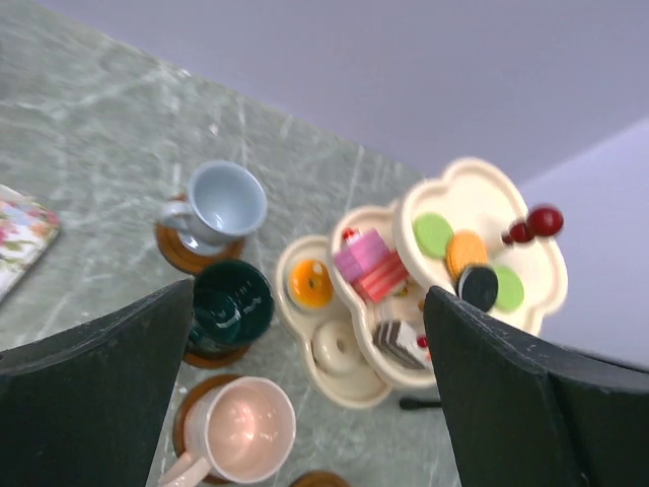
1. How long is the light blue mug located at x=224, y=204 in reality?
Best guess, 4.7 in.
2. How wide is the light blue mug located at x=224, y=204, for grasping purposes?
Probably around 3.1 in.
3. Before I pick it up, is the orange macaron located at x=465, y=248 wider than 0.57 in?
Yes
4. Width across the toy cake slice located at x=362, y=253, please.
2.2 in or so.
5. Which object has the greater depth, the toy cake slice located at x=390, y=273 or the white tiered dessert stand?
the white tiered dessert stand
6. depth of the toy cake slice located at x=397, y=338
Roughly 15.6 in from the viewpoint.
